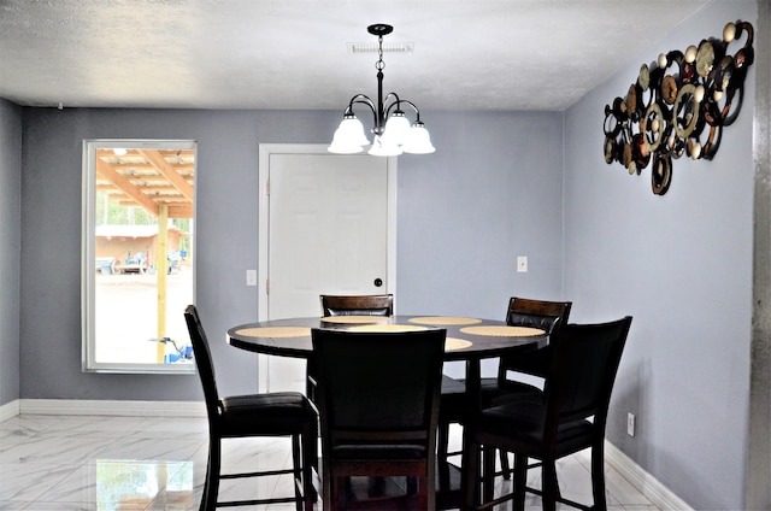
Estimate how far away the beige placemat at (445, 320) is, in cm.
325.7
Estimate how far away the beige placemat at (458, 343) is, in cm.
245.1
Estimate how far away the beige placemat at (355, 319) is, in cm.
324.0
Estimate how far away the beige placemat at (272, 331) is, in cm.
275.0
